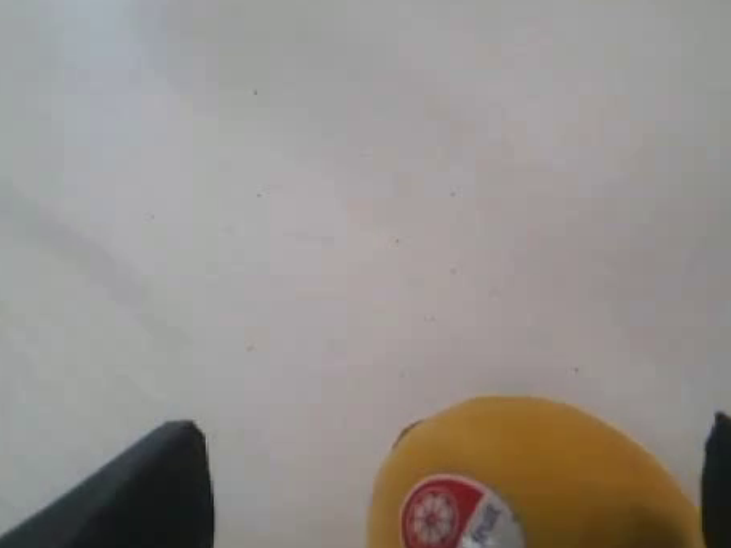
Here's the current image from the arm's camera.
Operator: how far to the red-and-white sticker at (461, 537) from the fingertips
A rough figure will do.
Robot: About 0.01 metres from the red-and-white sticker at (461, 537).
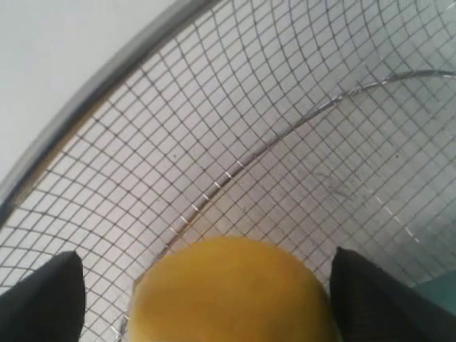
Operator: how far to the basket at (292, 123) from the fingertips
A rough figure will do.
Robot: About 0.08 metres from the basket at (292, 123).
